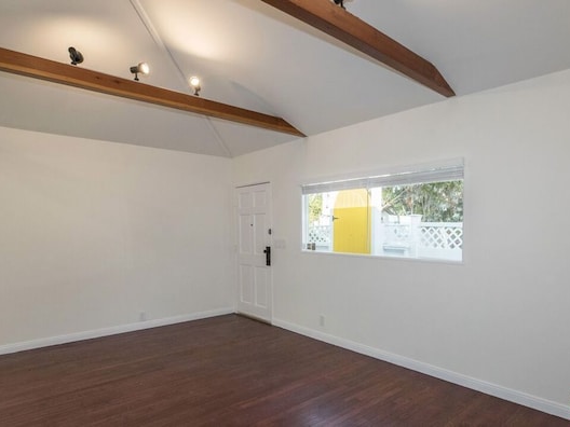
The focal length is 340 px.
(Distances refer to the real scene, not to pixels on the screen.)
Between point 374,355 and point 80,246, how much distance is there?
385 centimetres

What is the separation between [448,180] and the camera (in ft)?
10.8

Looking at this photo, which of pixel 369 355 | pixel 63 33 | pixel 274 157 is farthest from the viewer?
pixel 274 157

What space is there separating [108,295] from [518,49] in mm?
5110

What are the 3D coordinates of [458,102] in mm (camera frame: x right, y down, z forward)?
(1574, -1008, 3160)

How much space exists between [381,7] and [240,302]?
457cm

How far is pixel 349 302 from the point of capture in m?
4.00

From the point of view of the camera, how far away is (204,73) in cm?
383

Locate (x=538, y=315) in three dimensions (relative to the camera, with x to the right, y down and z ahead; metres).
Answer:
(1.95, 0.79, 2.70)

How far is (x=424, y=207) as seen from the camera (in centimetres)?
349

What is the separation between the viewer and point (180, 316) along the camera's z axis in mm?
5174

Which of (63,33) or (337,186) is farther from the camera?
(337,186)

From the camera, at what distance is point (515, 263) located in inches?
111

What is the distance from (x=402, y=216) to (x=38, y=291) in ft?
14.3

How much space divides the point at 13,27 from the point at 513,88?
432 cm

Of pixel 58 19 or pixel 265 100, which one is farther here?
pixel 265 100

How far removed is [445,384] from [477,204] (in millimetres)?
1632

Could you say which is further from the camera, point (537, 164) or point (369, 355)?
point (369, 355)

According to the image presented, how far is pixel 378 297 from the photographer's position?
12.2 ft

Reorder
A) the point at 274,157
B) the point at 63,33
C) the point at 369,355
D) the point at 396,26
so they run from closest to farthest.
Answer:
the point at 396,26, the point at 63,33, the point at 369,355, the point at 274,157

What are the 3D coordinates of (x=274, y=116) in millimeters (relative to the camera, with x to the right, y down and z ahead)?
(-132, -1211, 4275)

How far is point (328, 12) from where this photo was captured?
2.03 metres

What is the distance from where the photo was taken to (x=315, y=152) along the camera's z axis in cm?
443
